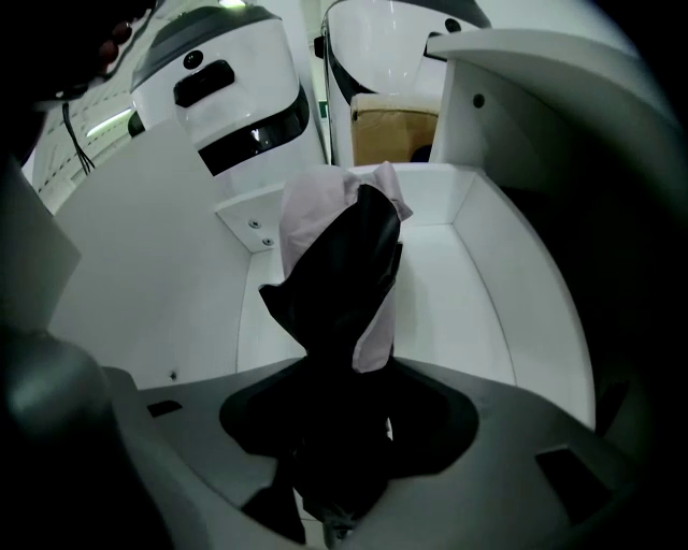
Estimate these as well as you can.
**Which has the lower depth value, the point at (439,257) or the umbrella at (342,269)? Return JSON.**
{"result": "umbrella at (342,269)"}

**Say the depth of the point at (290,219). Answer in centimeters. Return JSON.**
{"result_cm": 9}

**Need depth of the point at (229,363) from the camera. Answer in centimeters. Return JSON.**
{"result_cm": 13}

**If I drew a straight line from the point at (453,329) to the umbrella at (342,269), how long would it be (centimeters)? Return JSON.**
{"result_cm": 13}

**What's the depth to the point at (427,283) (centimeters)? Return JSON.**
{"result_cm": 16}

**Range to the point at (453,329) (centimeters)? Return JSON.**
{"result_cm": 14}

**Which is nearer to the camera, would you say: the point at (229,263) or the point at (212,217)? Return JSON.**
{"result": "point at (212,217)"}

